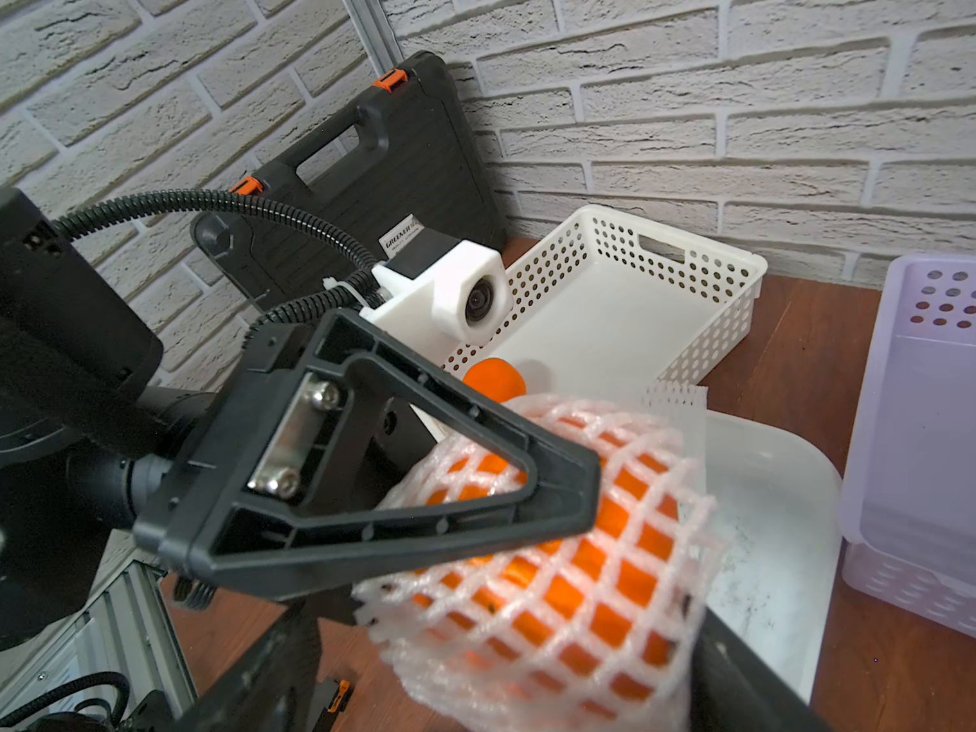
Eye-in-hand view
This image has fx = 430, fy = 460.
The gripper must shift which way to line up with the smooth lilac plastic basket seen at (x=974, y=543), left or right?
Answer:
Right.
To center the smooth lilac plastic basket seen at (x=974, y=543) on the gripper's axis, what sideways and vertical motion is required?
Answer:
Right: 32.3 cm, then down: 13.7 cm.
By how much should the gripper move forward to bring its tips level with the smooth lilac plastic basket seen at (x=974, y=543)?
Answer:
15.6 cm.
